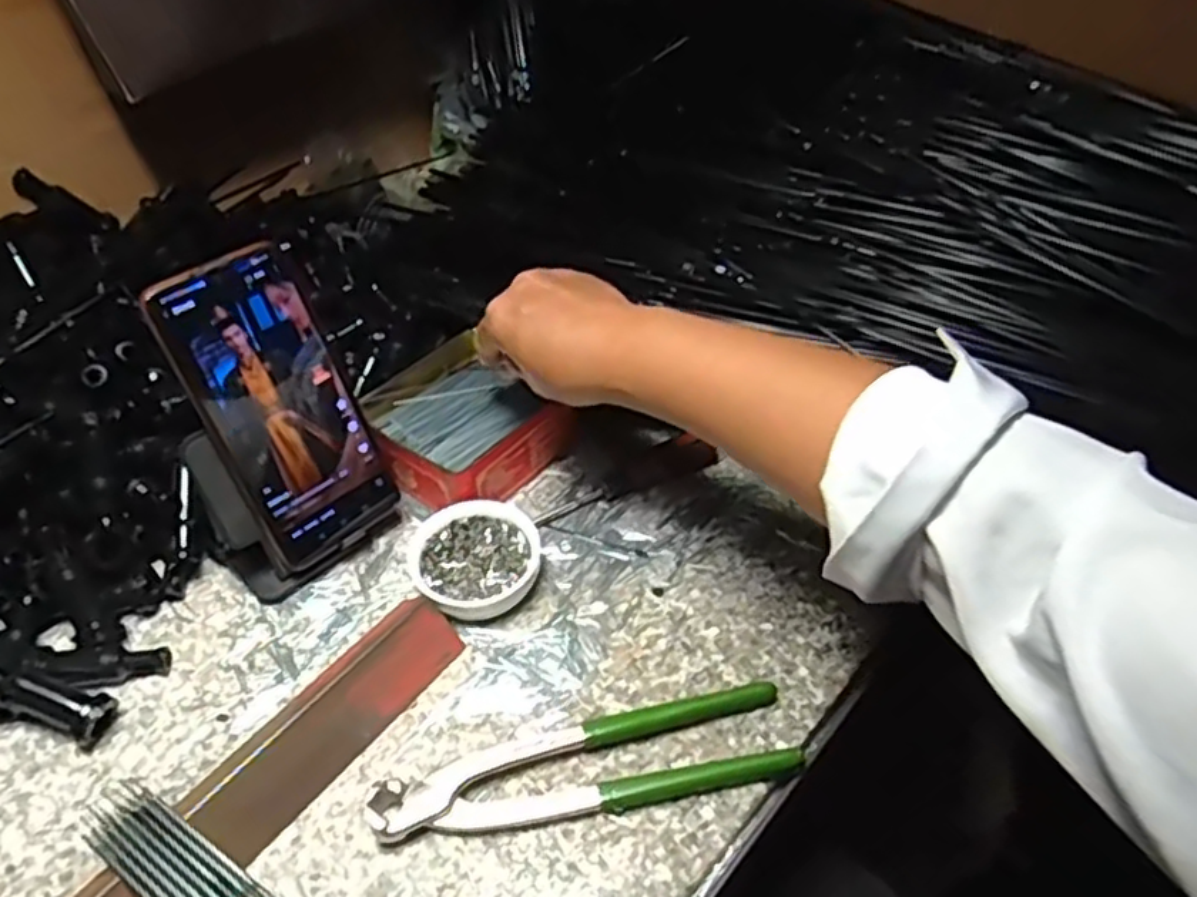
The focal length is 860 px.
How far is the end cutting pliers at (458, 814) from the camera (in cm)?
40.3
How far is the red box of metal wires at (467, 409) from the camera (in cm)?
55.9
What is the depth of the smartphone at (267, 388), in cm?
46.0
